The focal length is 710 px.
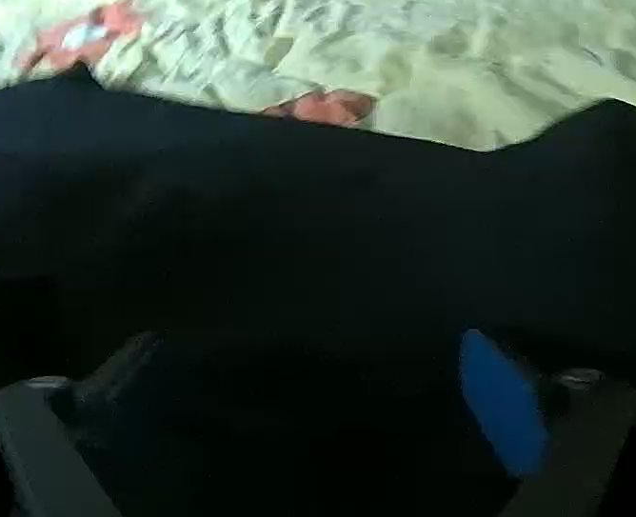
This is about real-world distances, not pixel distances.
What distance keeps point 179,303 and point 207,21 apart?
233 millimetres

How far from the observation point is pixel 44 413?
8.5cm

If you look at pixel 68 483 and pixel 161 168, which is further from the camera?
pixel 161 168

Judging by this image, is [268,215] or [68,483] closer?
[68,483]

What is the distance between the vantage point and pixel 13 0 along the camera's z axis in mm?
502

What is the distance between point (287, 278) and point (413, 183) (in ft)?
0.148

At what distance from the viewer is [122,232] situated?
209 millimetres

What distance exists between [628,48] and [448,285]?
0.161 meters

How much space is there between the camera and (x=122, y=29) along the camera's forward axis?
394 mm

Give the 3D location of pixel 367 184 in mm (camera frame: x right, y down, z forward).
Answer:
(14, -21, 203)

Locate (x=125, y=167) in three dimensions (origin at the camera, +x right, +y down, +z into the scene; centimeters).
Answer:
(-6.3, -2.9, 22.7)

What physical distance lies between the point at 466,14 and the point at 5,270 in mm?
231

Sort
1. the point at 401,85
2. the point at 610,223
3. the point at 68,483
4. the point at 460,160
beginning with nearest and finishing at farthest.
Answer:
1. the point at 68,483
2. the point at 610,223
3. the point at 460,160
4. the point at 401,85

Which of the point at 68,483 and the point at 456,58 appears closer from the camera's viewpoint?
the point at 68,483

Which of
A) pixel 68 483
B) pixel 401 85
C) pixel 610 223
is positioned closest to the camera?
pixel 68 483

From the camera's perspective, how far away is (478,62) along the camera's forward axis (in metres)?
0.275

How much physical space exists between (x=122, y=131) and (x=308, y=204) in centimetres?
8.7

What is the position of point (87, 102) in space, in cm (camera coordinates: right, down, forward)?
(-9.2, -6.1, 26.9)

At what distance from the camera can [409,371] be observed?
14.6cm

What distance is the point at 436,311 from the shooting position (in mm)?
167

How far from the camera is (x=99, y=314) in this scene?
19.3 cm

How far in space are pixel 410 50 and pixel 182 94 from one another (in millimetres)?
103

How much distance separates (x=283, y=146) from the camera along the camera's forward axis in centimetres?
22.4
